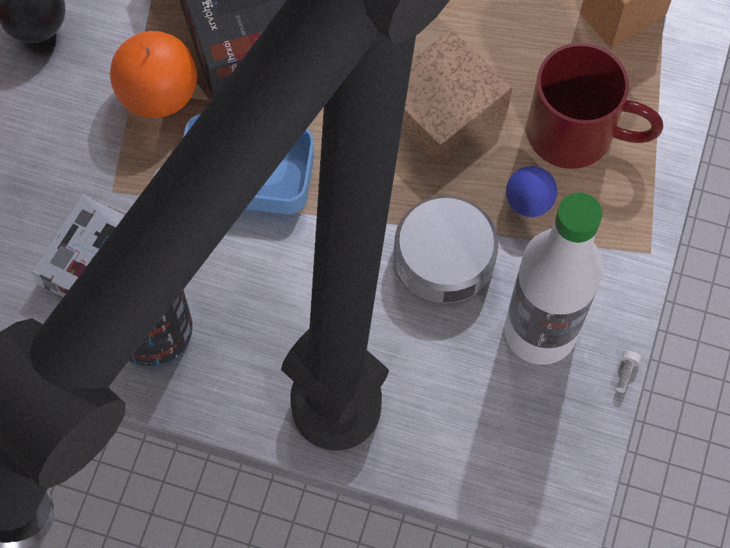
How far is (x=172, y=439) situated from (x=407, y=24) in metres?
0.624

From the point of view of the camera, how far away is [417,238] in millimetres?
1219

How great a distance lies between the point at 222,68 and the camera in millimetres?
1248

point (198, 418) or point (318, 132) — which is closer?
point (198, 418)

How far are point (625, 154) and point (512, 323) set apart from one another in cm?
20.7

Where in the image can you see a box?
(451, 97)

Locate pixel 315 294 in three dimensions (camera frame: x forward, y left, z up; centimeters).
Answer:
(97.0, 3.2, -1.3)

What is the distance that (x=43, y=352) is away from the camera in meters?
0.685

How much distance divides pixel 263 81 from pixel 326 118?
123mm

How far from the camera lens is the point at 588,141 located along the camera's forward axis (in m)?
1.237

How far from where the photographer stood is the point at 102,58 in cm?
132.1

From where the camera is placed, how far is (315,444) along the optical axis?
118.2 centimetres

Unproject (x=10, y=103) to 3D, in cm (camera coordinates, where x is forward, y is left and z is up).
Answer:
(130.4, 30.9, 14.8)

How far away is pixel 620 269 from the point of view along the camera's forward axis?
1249 millimetres

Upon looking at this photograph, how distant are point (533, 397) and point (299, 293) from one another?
21.0 cm

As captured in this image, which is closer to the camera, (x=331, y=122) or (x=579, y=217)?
(x=331, y=122)

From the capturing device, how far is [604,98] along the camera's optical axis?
1286mm
